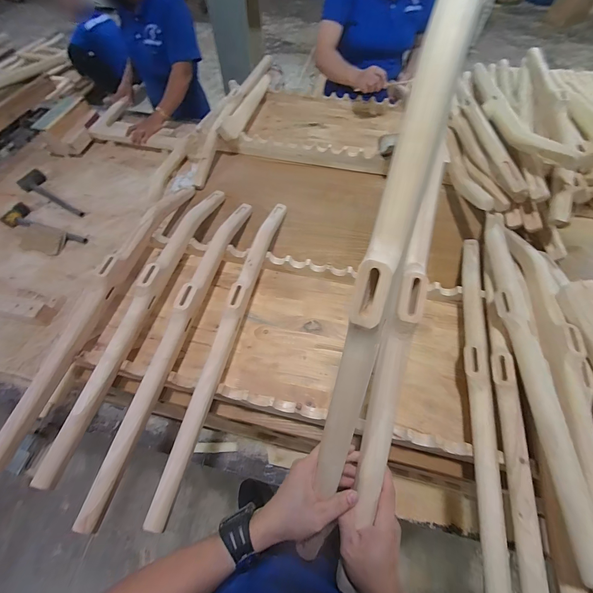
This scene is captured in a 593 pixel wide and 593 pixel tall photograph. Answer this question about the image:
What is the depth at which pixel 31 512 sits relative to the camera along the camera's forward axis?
3.751 ft

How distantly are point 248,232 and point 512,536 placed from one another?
83.8 cm

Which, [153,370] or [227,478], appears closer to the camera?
[153,370]

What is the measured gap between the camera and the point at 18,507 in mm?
1151

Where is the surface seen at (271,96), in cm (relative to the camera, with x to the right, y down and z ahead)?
(-9.5, -76.1, 113.6)

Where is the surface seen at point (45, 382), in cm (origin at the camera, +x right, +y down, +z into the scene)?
(-45.1, 15.4, 53.1)

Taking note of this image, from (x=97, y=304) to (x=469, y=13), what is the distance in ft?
2.338

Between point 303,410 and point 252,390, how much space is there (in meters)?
0.116

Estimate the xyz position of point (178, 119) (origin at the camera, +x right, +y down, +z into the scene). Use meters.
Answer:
(-0.568, -0.846, 1.422)

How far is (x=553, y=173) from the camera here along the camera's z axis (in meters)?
0.716

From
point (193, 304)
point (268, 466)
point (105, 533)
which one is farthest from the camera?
point (105, 533)

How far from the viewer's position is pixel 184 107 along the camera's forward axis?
4.683 ft

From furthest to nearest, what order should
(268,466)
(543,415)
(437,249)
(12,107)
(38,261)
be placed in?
1. (12,107)
2. (38,261)
3. (437,249)
4. (268,466)
5. (543,415)

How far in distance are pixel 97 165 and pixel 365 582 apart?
153.7 cm

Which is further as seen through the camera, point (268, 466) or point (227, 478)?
point (227, 478)

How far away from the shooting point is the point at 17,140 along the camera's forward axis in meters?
1.306

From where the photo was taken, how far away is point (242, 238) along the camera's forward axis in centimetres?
85.2

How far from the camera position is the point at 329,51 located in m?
1.067

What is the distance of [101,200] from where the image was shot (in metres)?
1.091

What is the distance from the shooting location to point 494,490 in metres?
0.455

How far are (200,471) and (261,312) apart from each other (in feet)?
3.160

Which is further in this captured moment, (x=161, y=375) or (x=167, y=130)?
(x=167, y=130)

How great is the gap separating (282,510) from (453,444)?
12.90 inches
